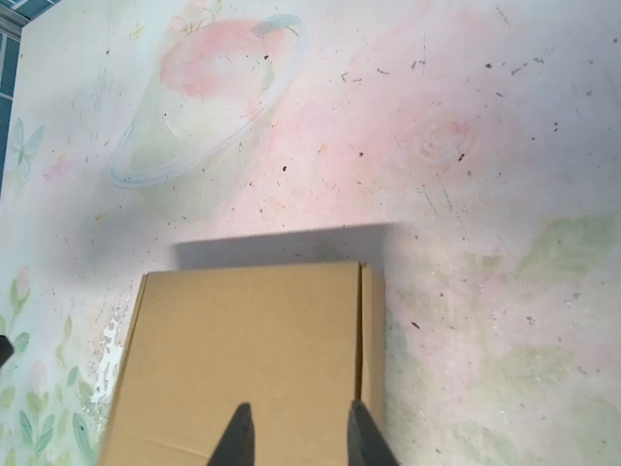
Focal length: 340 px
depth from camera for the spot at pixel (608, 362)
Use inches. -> 7.2 in
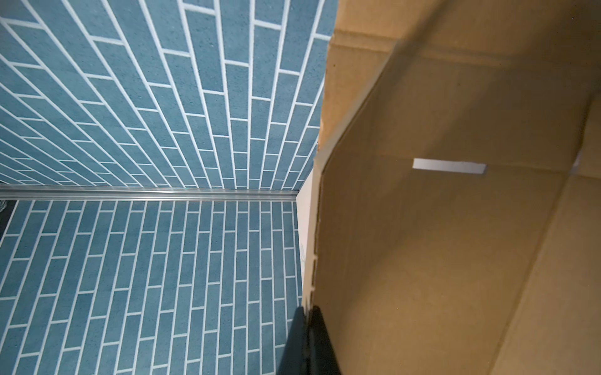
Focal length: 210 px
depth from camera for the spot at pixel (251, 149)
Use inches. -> 21.4 in
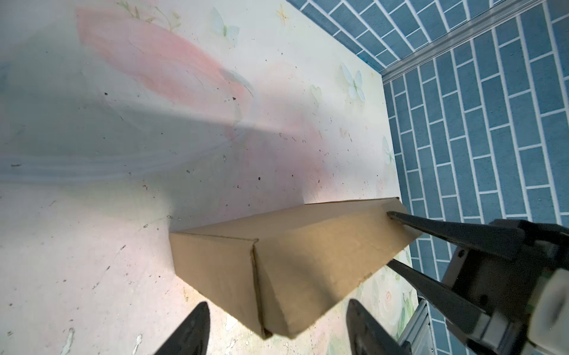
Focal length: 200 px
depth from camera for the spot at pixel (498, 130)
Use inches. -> 20.8 in
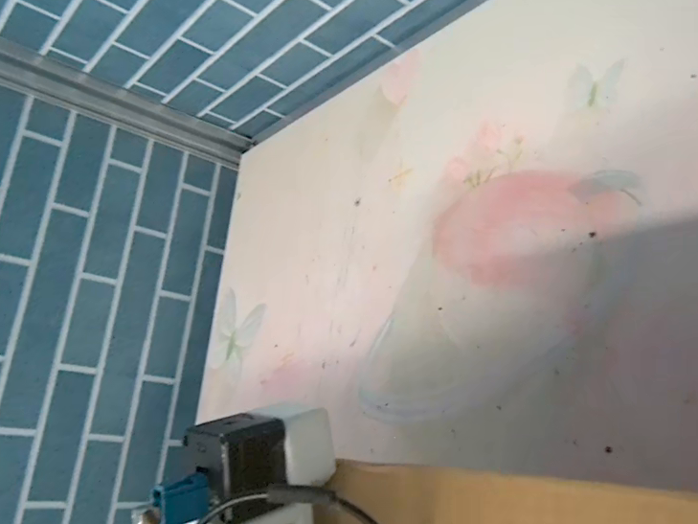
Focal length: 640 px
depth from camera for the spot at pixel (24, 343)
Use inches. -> 29.5 in
